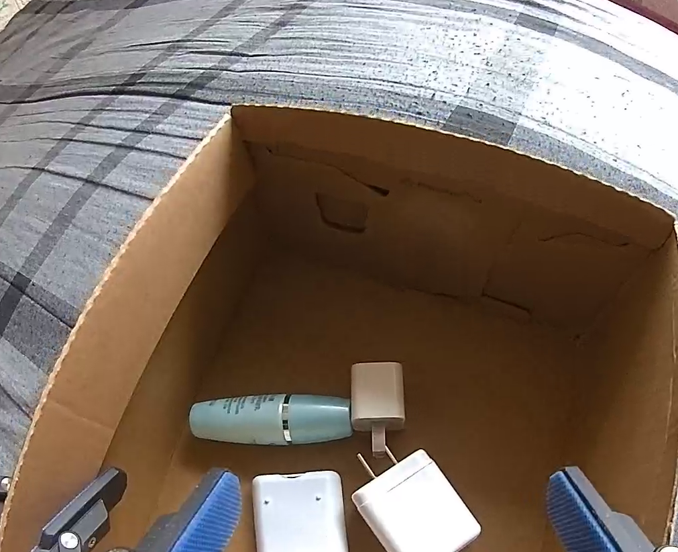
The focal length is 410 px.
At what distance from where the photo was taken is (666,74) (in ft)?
1.326

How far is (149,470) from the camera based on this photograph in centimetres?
19.0

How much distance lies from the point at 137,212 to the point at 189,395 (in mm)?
177

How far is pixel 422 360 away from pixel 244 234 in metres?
0.127

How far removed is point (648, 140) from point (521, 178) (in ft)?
1.029

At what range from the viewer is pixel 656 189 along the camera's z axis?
293 millimetres

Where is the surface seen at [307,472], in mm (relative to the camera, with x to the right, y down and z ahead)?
(-19, 101, 198)

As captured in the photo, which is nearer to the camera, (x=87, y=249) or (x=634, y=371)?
(x=634, y=371)

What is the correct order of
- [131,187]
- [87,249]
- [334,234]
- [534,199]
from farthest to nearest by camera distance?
[131,187] → [87,249] → [334,234] → [534,199]

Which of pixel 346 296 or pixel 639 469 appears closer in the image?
pixel 639 469

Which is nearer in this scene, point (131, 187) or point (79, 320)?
point (79, 320)

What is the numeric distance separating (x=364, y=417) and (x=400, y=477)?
0.034m

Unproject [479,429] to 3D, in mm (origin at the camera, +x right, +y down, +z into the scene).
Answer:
(75, 81, 202)

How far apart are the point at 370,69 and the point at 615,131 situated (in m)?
0.257

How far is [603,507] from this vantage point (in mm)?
72

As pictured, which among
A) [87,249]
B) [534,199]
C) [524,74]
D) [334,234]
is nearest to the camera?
[534,199]

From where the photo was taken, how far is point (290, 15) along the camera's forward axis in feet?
1.613

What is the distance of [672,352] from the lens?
113 millimetres

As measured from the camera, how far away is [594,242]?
0.543ft

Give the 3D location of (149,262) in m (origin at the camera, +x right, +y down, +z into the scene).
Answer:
(-0.080, -0.008, 0.163)

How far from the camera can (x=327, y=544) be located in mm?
164

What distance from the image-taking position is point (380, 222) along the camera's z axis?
222 mm

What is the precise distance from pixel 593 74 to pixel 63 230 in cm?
58.6
